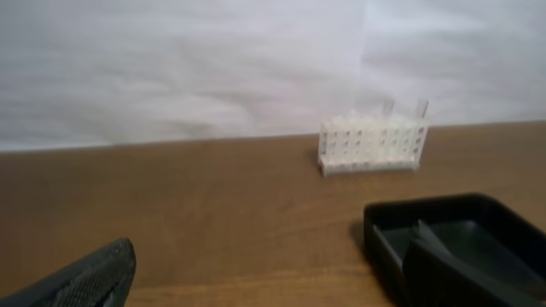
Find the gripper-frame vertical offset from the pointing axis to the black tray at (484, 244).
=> The TCP, moving up or down in the gripper's frame to center on the black tray at (484, 244), needs to go 18.0 cm down.
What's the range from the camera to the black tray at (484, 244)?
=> The camera is 34.3 cm from the black tray at (484, 244).
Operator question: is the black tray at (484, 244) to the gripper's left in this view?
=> nope
